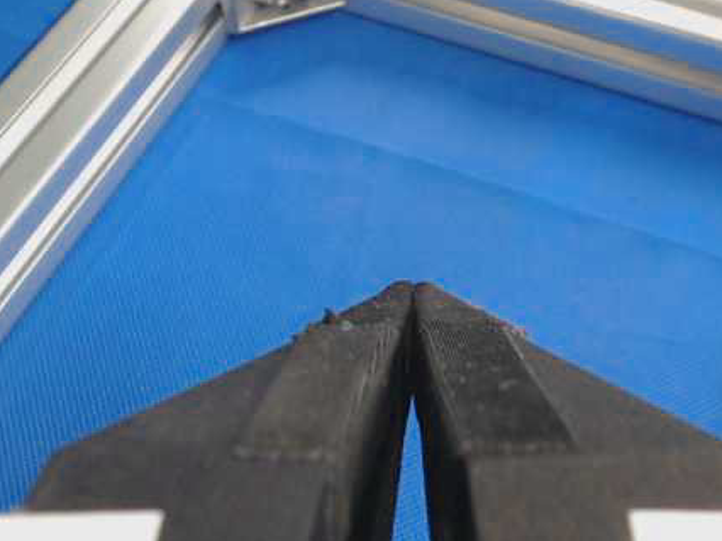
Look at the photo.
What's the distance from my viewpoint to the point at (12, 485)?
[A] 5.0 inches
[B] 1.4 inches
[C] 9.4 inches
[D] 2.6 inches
[C] 9.4 inches
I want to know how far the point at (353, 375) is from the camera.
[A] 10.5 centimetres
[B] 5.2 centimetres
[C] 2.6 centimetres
[A] 10.5 centimetres
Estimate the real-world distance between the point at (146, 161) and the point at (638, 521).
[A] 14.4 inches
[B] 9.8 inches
[B] 9.8 inches
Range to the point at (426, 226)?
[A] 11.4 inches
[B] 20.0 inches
[A] 11.4 inches
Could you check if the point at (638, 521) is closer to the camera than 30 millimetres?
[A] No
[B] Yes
[A] No
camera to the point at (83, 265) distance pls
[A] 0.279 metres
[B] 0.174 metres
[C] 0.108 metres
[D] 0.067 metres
[A] 0.279 metres
